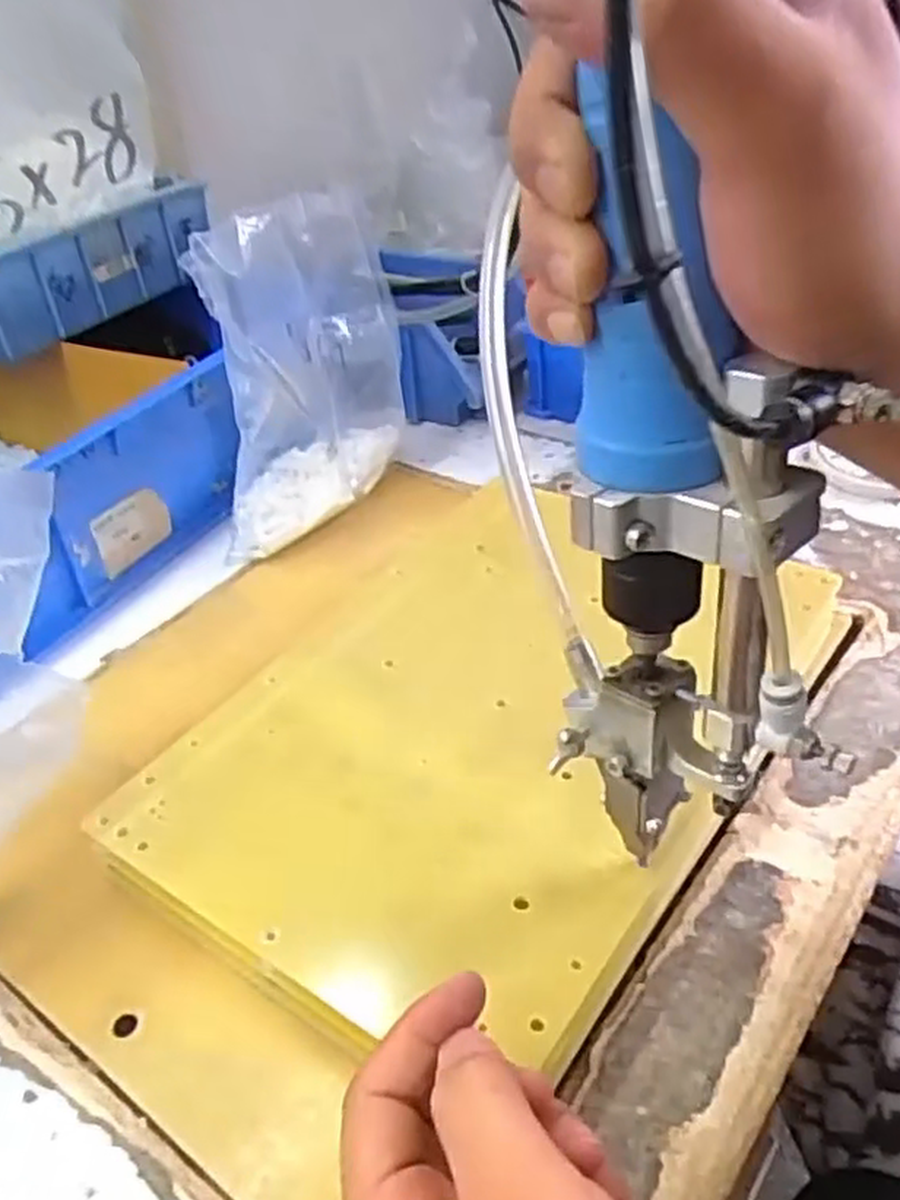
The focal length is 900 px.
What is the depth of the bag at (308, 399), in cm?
51.2
